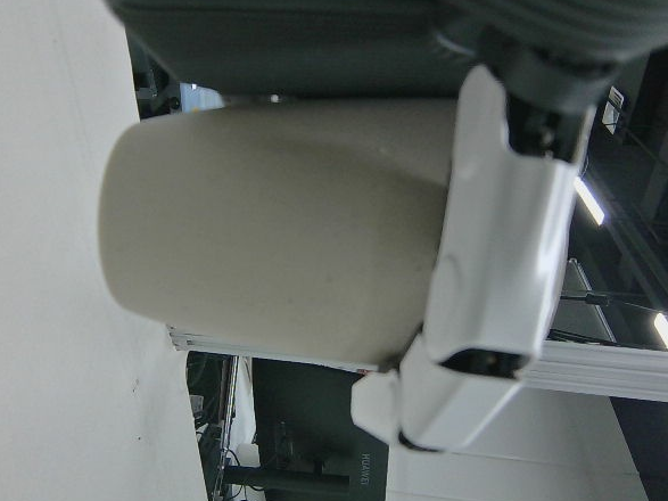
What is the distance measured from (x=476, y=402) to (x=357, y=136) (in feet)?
0.19

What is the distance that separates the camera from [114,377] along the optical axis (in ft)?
2.03

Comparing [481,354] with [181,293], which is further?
[181,293]

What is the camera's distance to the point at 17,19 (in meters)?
0.41

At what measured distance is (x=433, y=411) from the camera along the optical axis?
97 mm

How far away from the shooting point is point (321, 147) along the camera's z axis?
112 millimetres

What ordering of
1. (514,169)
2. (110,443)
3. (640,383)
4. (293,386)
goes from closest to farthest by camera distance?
1. (514,169)
2. (110,443)
3. (640,383)
4. (293,386)

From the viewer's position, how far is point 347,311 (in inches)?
4.33

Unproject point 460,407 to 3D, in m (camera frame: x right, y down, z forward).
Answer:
(0.022, 0.027, 0.093)

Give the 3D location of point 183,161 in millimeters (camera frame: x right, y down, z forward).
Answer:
(-34, -20, 119)

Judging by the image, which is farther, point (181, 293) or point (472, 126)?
point (181, 293)

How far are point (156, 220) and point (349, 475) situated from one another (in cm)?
127.7

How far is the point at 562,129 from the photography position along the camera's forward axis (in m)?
0.07

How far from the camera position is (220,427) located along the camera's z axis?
1083 mm

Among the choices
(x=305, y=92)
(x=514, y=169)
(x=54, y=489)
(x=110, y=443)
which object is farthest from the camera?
(x=110, y=443)

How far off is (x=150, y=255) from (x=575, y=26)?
0.311 ft

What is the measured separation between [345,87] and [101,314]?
55.2cm

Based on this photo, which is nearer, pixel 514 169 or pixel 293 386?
pixel 514 169

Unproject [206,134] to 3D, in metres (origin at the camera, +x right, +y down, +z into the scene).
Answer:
(-0.029, -0.027, 0.120)

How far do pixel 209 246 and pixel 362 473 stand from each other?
126.6 centimetres

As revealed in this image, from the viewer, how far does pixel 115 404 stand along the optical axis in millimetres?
627

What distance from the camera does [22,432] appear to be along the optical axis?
1.520 feet

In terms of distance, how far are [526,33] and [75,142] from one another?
0.52 metres
